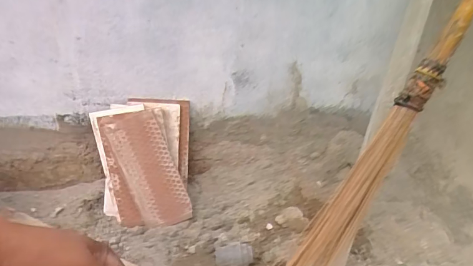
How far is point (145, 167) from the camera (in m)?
0.796
